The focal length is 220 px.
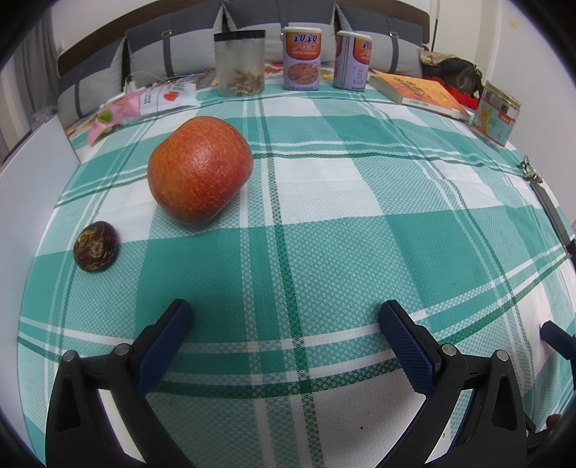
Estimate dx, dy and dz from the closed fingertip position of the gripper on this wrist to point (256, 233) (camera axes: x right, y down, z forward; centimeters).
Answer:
(-1.8, -3.8, 0.8)

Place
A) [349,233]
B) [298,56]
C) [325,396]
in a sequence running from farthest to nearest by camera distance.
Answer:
[298,56] → [349,233] → [325,396]

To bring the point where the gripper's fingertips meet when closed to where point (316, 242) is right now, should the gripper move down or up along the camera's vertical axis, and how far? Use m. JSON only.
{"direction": "up", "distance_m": 0.032}

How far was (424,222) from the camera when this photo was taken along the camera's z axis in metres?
0.145

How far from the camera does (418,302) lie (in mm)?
109

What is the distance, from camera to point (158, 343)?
0.069m

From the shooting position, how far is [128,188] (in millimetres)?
173

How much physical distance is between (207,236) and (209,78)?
86.8cm

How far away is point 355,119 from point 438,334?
0.839 ft

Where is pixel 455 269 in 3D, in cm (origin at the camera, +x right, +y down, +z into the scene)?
(11.8, 2.2, 12.0)

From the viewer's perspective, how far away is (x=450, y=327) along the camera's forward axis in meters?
0.098

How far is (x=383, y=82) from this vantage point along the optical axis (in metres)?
0.330

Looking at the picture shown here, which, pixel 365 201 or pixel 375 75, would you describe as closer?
pixel 365 201

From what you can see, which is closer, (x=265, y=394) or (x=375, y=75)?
(x=265, y=394)

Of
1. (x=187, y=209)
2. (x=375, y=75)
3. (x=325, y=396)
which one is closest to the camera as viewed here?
(x=325, y=396)

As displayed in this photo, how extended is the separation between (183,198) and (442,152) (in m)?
0.287

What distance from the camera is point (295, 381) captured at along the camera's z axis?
3.46 inches

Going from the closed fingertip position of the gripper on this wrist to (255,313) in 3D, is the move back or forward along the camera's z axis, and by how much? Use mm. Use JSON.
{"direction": "back", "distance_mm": 22}

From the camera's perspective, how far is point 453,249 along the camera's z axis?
5.13 inches

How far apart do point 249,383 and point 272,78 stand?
48.8 cm

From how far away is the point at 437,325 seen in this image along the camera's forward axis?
0.327ft

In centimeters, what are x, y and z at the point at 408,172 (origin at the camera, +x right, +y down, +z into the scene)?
(11.7, -6.3, 18.2)

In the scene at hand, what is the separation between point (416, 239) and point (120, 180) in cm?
27.8

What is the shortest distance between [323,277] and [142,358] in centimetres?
9.7

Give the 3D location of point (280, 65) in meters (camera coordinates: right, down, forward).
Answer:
(-0.020, -0.784, 0.789)

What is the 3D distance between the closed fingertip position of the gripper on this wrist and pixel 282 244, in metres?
0.031

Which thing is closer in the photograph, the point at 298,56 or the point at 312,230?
the point at 312,230
